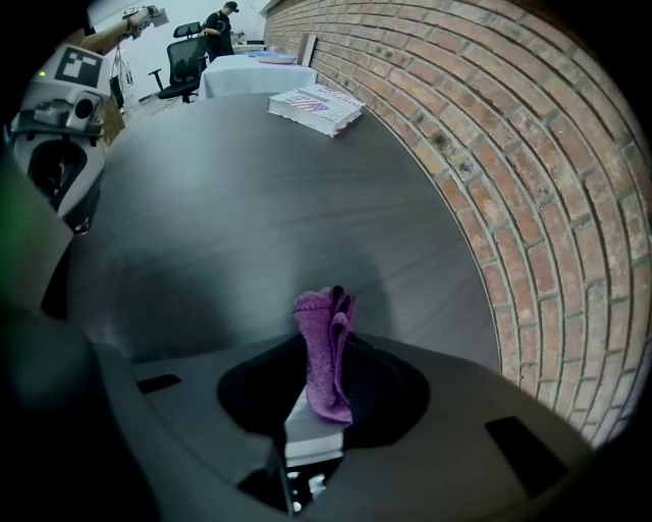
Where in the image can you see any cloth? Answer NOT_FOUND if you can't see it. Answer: (326,352)
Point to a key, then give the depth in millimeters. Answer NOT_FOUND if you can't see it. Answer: NOT_FOUND
